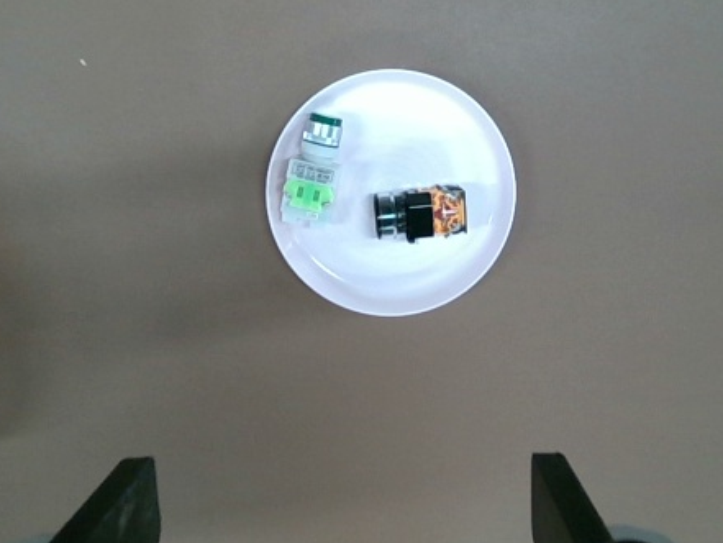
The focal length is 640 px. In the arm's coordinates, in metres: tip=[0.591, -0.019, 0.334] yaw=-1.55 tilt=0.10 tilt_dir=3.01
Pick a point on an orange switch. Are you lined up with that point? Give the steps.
Orange switch: pixel (423, 214)
Where the gripper would land: (373, 220)
Gap right in the picture ≈ 0.037 m
Gap up in the picture ≈ 0.010 m
Picture right, in the arm's axes = (cos(yaw), sin(yaw)) = (cos(-1.55), sin(-1.55)) = (0.021, -1.000)
Picture up, in the arm's axes = (-sin(yaw), cos(yaw)) = (1.000, 0.021)
Move = gap right * picture right + gap up * picture up = 0.037 * (0.021, -1.000) + 0.010 * (1.000, 0.021) = (0.011, -0.037) m
Target = tip + move = (0.591, -0.019) + (0.011, -0.037) = (0.602, -0.056) m
Distance to move = sqrt(0.011^2 + (-0.037)^2) = 0.039 m
Lined up (within 0.02 m)? 0.039 >= 0.02, so no
